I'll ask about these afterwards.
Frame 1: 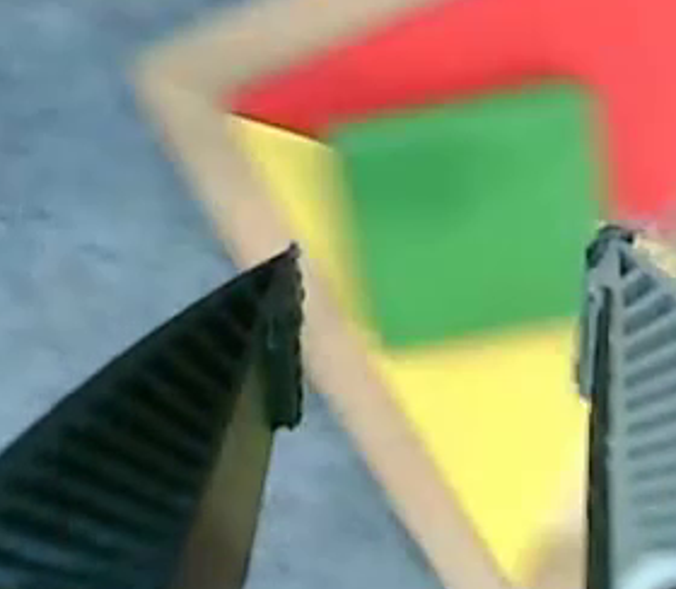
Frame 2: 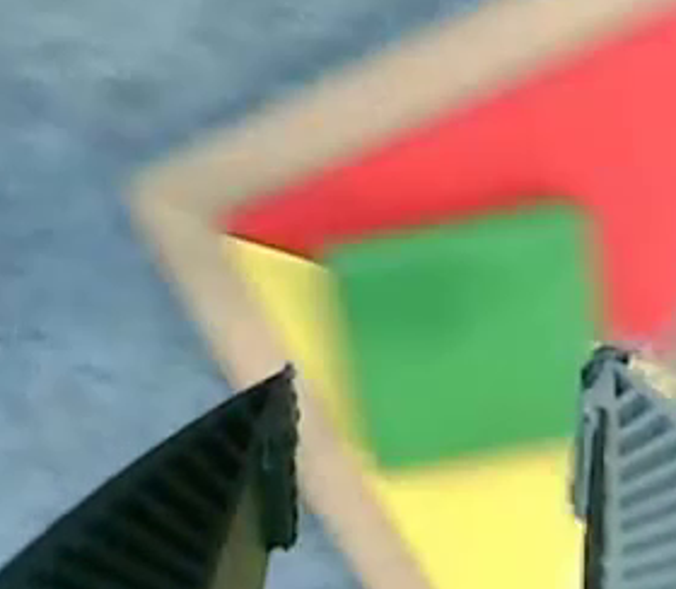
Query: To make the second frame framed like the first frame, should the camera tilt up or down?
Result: Down
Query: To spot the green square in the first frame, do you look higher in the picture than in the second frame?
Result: Yes
